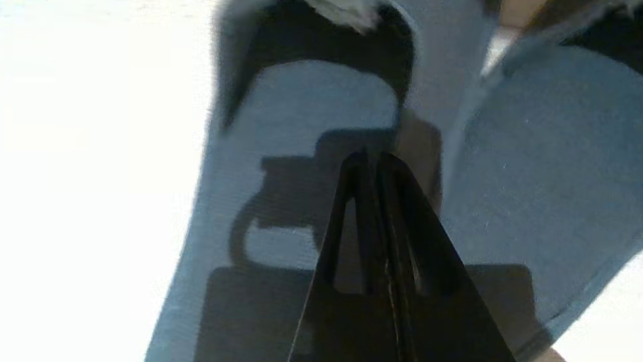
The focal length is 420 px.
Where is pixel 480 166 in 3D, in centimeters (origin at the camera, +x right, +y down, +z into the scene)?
(6.4, -0.6, 16.8)

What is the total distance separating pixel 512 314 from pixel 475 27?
0.115 metres

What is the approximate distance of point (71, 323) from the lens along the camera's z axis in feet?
0.507

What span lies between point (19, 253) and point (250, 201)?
0.086 metres

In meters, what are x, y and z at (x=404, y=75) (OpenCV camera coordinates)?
(0.035, -0.043, 0.173)

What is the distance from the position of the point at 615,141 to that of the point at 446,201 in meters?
0.075

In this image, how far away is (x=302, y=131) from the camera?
0.550ft

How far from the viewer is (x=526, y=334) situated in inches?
6.06

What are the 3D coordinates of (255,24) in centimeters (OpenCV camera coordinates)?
(-2.7, -6.4, 17.4)

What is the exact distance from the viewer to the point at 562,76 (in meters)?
0.173

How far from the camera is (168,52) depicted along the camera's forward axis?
174mm

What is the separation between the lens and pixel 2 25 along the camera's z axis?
17.8cm

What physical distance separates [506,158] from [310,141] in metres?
0.079

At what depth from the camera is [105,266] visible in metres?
0.159

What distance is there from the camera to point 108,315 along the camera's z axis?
0.508 ft

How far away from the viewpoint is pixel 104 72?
173 millimetres

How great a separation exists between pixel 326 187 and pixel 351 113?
1.26 inches

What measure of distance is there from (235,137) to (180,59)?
0.135ft
